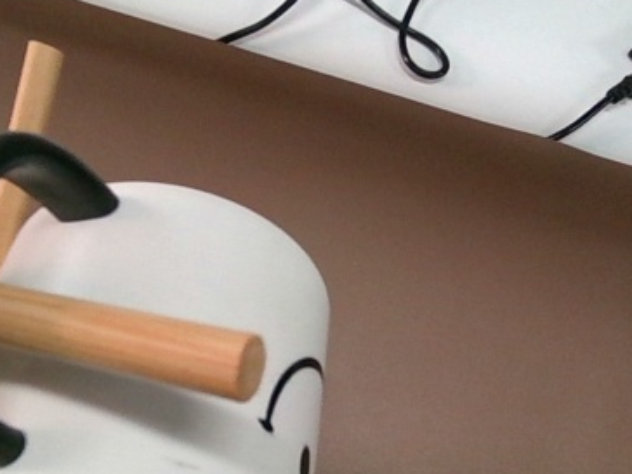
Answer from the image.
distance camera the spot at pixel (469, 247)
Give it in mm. 469
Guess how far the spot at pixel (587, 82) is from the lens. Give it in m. 0.544
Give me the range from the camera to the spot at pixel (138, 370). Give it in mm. 96
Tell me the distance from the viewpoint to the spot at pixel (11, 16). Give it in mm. 501
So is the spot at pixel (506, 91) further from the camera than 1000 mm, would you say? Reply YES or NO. NO
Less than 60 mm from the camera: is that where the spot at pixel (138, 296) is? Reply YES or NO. NO
